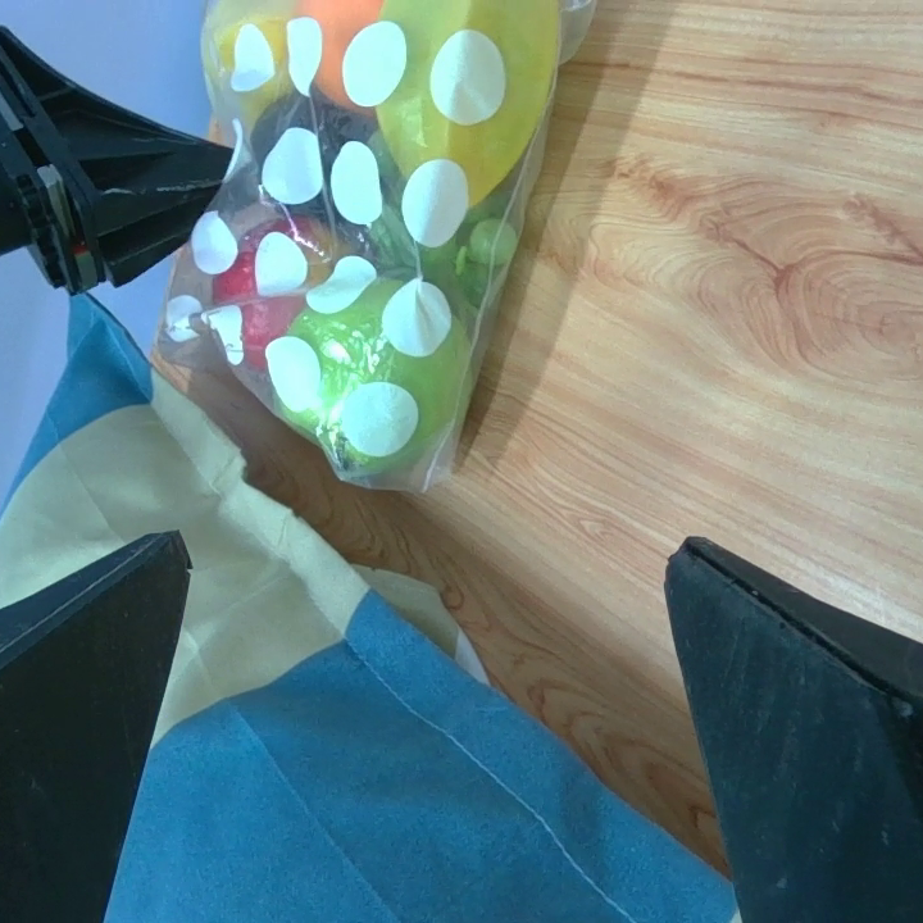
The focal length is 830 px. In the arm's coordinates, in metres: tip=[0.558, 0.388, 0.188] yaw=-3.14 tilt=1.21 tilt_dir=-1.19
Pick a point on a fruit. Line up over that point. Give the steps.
Fruit: at (368, 360)
Where the gripper would land: (782, 572)
Gap right in the image ≈ -0.134 m
Gap up in the image ≈ 0.085 m
Image right, in the arm's axes = (cos(yaw), sin(yaw)) = (cos(-3.14), sin(-3.14)) = (-1.000, -0.002)
Image up, in the arm's axes = (-sin(yaw), cos(yaw)) = (0.002, -1.000)
Move = gap right · image right + gap up · image up = -0.134 · (-1.000, -0.002) + 0.085 · (0.002, -1.000) = (0.134, -0.085) m
Goal = tip + move = (0.558, 0.388) + (0.134, -0.085) = (0.692, 0.303) m
Distance to move = √(0.134² + (-0.085)²) = 0.159 m
Lined up before moving (within 0.02 m)? 0.159 ≥ 0.02, so no
